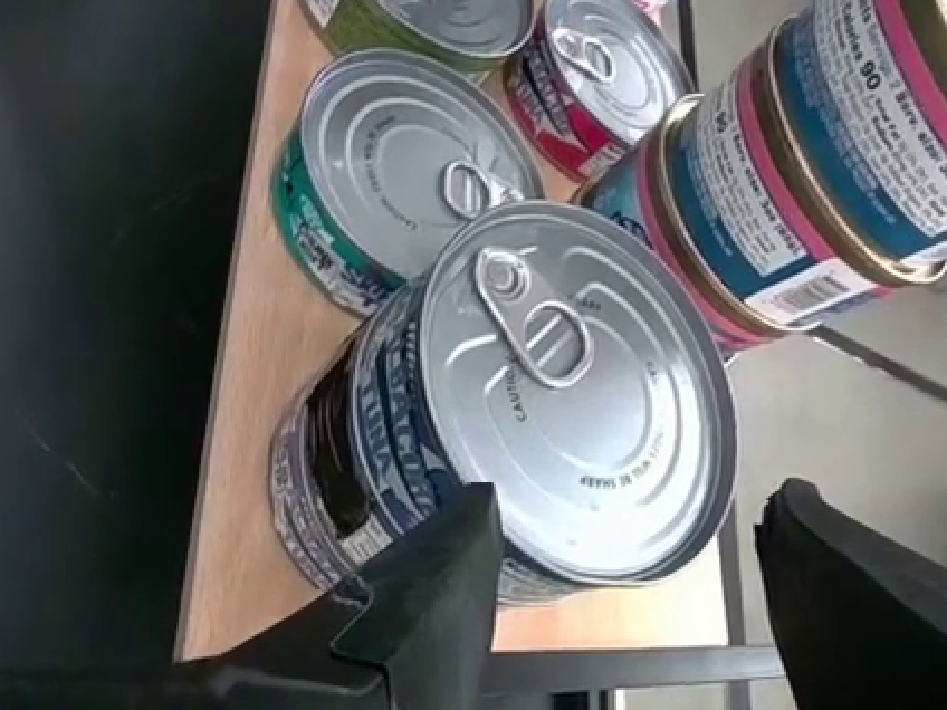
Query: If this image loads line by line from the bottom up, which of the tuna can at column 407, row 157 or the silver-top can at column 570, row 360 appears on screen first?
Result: the silver-top can
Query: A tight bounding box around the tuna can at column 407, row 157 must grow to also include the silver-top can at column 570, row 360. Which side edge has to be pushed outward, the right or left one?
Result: right
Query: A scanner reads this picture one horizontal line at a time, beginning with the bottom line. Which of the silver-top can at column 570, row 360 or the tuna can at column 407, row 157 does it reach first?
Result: the silver-top can
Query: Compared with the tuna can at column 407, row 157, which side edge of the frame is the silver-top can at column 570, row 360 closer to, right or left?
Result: right
